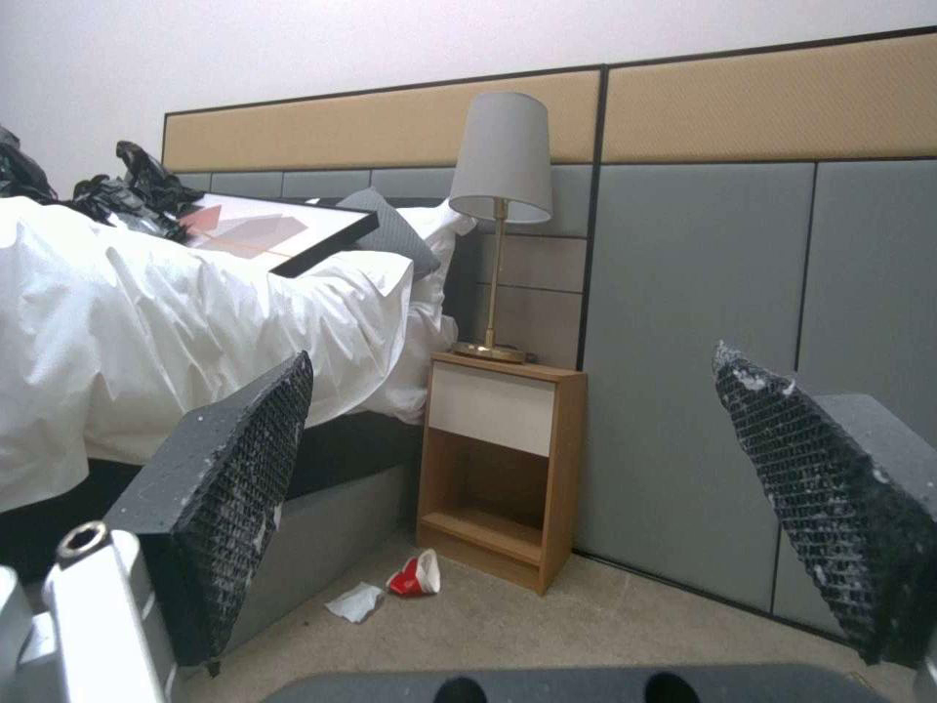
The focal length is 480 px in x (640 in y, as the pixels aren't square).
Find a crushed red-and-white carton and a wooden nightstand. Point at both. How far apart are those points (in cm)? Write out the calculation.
Crushed red-and-white carton: pixel (418, 579), depth ≈ 117.0 cm
Wooden nightstand: pixel (503, 440), depth ≈ 127.4 cm
Difference across the image ≈ 32.2 cm
Depth difference = 127.4 − 117.0 = 10.4 cm
Distance = √(difference across the image² + depth difference²) = √(32.2² + 10.4²) = 33.8 cm
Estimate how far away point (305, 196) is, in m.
1.962
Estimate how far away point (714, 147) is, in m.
1.326
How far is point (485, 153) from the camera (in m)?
1.408
